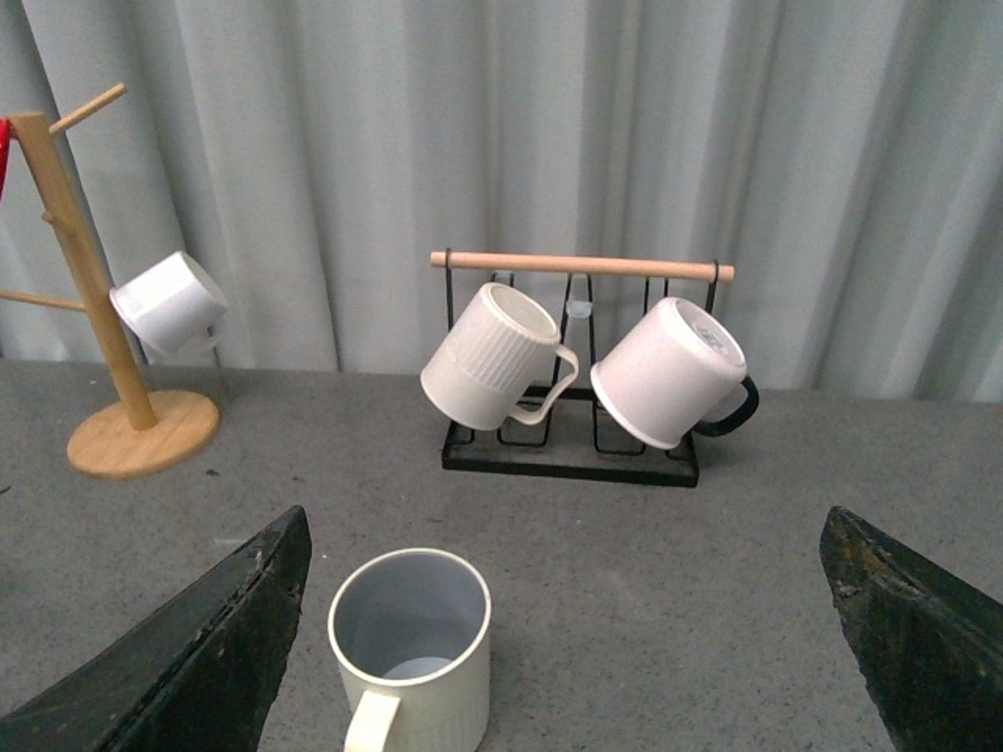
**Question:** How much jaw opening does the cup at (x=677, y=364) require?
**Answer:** I'd put it at 0.11 m.

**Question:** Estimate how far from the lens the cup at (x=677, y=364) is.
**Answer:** Looks like 0.45 m.

